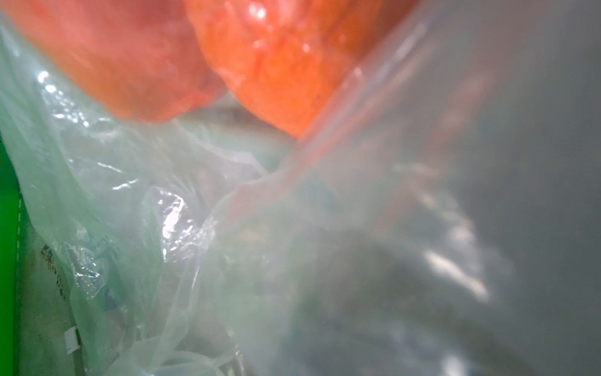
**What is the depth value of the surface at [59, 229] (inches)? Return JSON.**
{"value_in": 6.6}

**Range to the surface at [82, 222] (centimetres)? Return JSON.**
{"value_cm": 15.0}

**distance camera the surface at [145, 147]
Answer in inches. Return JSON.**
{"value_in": 4.5}

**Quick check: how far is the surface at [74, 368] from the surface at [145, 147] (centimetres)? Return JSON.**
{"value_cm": 16.4}

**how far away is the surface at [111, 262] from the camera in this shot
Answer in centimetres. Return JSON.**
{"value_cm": 14.2}

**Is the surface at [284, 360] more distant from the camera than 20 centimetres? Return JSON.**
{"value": false}

